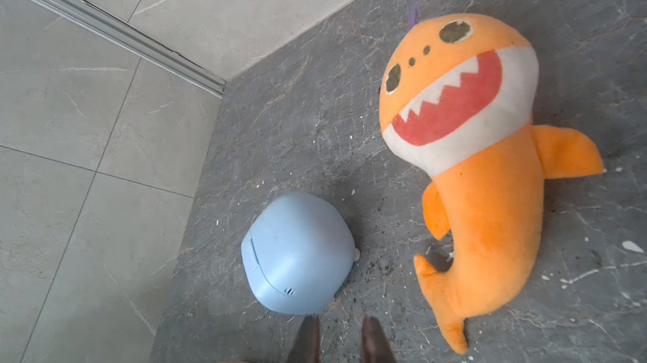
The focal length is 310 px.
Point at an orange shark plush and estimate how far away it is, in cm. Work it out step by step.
Position in the image: (460, 78)
Opposite edges: (459, 15), (525, 282)
Size in pixels = √((525 − 459)² + (282 − 15)²) = 275 px
True size ≈ 17.4 cm
Distance from the camera = focal length × true size / size in pixels = 310 × 17.4 / 275 = 19.6 cm
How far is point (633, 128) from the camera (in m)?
0.201
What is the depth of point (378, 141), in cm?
35.5
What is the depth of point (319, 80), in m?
0.480
